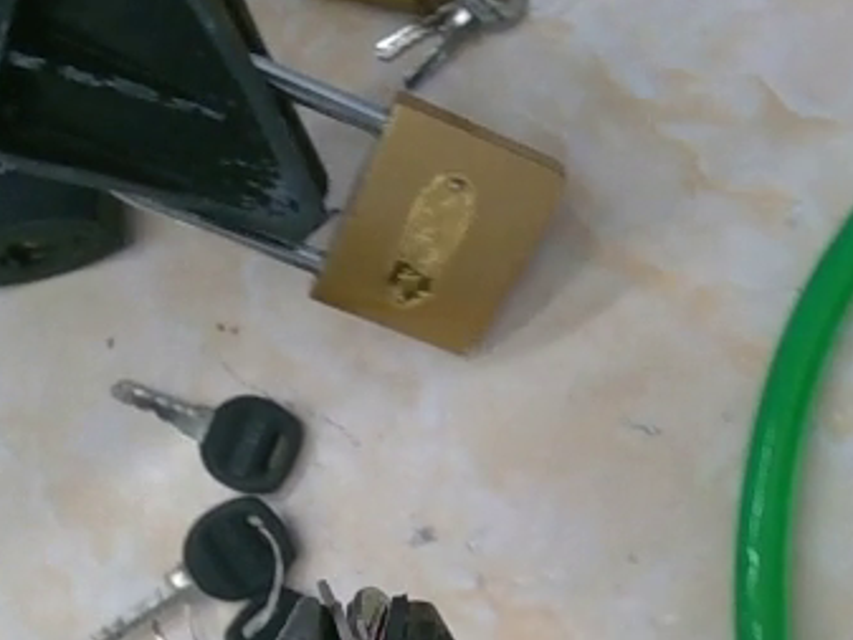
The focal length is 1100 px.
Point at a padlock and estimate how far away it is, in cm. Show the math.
Pixel: (418, 266)
Endpoints: (314, 295), (404, 94)
Span in the image = √((404 − 314)² + (295 − 94)²) = 220 px
Physical span ≈ 5.3 cm
Distance from the camera = focal length × physical span ÷ span in the image = 1100 × 5.3 ÷ 220 = 26.5 cm
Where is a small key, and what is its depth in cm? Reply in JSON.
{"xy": [246, 436], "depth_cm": 30.3}
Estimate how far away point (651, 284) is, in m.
0.289
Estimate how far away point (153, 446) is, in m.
0.317
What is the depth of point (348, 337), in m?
0.308
